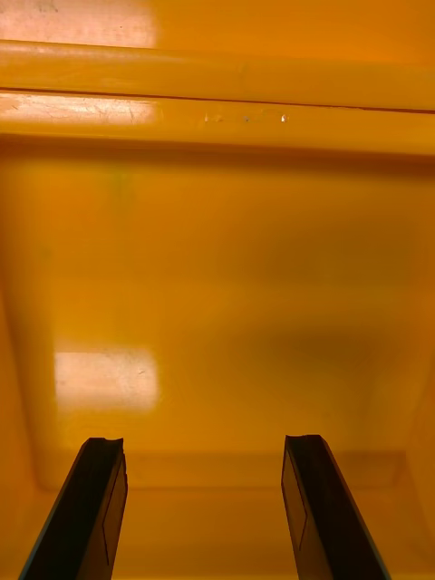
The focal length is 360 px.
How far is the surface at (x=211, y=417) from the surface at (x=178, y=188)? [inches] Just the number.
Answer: 6.7
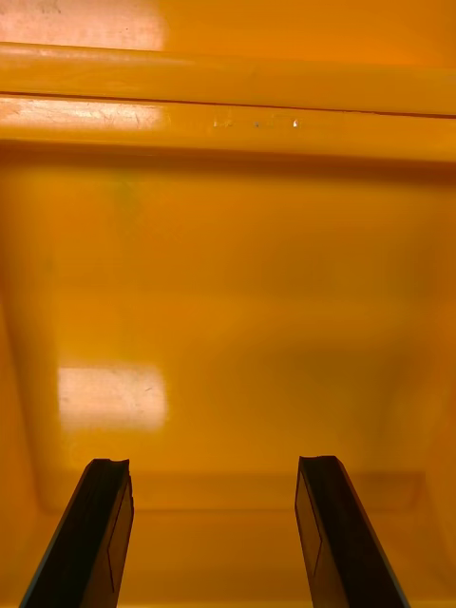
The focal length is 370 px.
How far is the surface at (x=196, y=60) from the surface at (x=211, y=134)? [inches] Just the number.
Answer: 1.0
